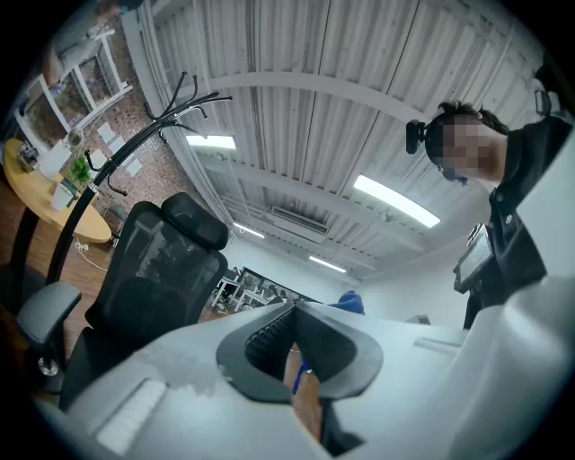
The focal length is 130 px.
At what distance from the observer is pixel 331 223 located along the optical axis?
298.9 centimetres

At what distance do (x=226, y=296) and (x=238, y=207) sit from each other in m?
2.504

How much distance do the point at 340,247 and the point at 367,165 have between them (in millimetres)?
2297

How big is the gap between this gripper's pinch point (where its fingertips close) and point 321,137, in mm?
1972

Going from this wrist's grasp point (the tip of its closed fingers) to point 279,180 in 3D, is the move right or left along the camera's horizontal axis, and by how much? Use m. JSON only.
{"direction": "left", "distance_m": 0.207}

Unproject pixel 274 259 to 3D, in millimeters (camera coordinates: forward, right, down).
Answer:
(4401, -536, 914)

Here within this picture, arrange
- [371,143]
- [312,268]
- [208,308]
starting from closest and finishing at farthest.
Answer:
[371,143] → [208,308] → [312,268]

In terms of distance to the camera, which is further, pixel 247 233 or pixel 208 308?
pixel 247 233

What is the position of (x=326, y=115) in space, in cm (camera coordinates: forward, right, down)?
(128.3, 42.2, -137.4)

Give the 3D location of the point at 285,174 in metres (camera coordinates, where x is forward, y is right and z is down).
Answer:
(2.360, -0.100, -1.040)

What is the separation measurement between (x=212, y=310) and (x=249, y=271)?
180.7 cm

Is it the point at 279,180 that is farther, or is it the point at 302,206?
the point at 302,206

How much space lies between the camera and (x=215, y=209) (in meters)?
3.783

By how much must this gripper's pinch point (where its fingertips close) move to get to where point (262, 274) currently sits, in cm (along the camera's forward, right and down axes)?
(413.5, -91.5, 134.3)

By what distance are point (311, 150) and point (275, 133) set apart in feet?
1.949

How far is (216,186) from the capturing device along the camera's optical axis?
11.097ft

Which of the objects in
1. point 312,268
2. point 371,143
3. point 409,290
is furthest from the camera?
point 312,268

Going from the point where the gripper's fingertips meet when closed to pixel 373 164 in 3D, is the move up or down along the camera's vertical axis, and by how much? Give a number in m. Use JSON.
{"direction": "up", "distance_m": 0.944}

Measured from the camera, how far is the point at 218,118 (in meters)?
1.732

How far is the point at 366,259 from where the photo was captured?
324.3 cm

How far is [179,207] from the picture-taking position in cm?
49.0

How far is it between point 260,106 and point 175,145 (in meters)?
2.003

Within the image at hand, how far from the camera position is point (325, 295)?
397.5 centimetres

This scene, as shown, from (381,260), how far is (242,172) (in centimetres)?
401.2

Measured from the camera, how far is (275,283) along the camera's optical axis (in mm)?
4108

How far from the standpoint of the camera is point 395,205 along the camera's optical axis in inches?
50.30

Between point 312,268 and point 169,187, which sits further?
point 312,268
